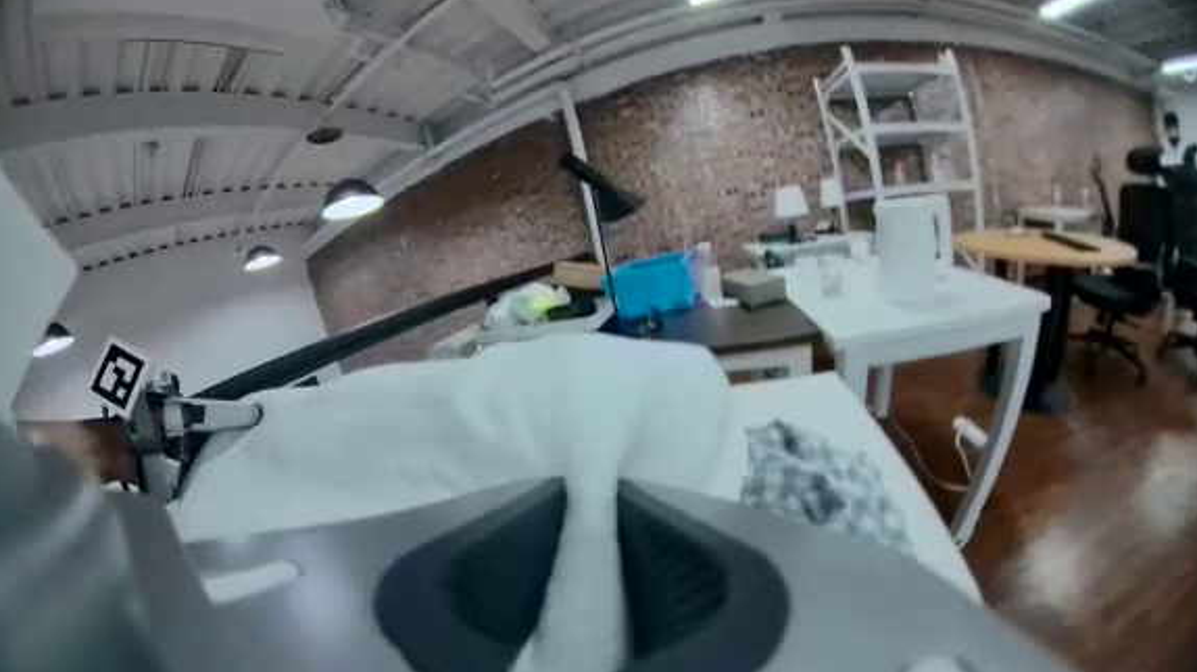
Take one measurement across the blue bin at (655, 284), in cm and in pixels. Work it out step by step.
True span: about 24.6 cm
Edge pixels: (617, 292), (691, 279)
Apparent span = sqrt((691 - 617)^2 + (292 - 279)^2) = 75 px
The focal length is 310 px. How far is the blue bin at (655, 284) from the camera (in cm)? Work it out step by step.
Distance from the camera = focal length * true span / apparent span = 310 * 24.6 / 75 = 101.7 cm
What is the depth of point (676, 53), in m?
2.16
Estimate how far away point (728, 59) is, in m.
2.06
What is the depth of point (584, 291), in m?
1.23
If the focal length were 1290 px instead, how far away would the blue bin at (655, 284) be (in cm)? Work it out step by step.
Distance from the camera = focal length * true span / apparent span = 1290 * 24.6 / 75 = 423.1 cm
